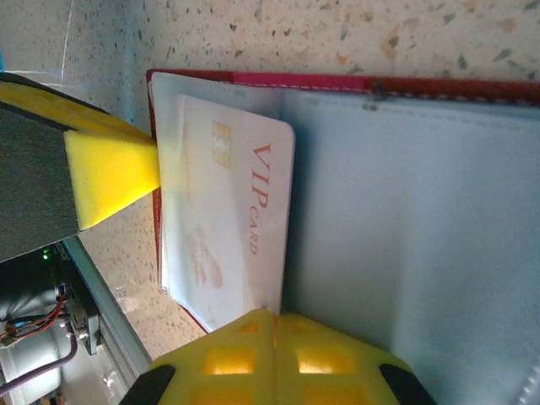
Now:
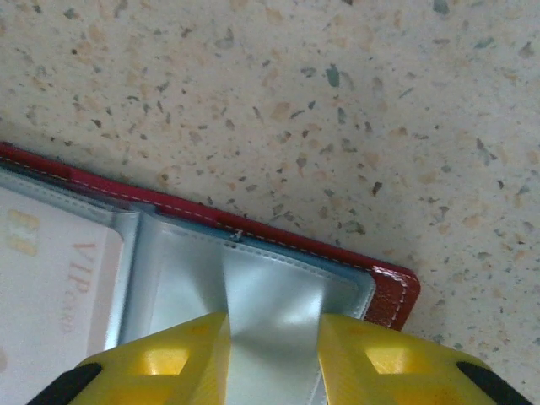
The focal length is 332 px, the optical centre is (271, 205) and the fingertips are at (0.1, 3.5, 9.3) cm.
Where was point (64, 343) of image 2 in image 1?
[253, 266]
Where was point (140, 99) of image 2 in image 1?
out of view
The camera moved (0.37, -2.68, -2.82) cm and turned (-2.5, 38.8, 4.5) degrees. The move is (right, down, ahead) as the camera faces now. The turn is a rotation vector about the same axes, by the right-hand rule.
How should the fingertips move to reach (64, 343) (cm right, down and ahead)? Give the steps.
Same point in image 1: (253, 266)
Lens distortion: small
Without the rotation = (253, 266) rotated by (2.5, -38.8, -4.5) degrees = (-18, 281)
Shift in x = -18 − 64 = -82 px
Pixels from centre = -18 − 271 = -289 px
Depth = (focal length × move right − pixels from centre × move ahead) ÷ shift = (332 × 0.37 − (-289) × (-2.82)) ÷ (-82) = (122.84 − 814.98) ÷ (-82) = -692.14 ÷ (-82) = 8.4 cm
Right of the camera = (x − centre x) × depth ÷ focal length = (64 − 271) × 8.4 ÷ 332 = -5.2 cm
Down from the camera = (y − centre y) × depth ÷ focal length = (343 − 205) × 8.4 ÷ 332 = 3.5 cm
From the fingertips = (right, down, depth) − fingertips = (-5.2, 3.5, 8.4) − (0.1, 3.5, 9.3) = (-5.3, 0.0, -0.9) cm
Between the fingers? no
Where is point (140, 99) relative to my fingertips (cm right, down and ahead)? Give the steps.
Same point in image 1: out of view, so can't triangulate
Depth ≈ 8.6 cm
Right of the camera = (x − centre x) × depth ÷ focal length = (140 − 271) × 8.6 ÷ 332 = -3.4 cm
Down from the camera = (y − centre y) × depth ÷ focal length = (99 − 205) × 8.6 ÷ 332 = -2.7 cm
From the fingertips = (right, down, depth) − fingertips = (-3.4, -2.7, 8.6) − (0.1, 3.5, 9.3) = (-3.5, -6.2, -0.7) cm
Between the fingers? no
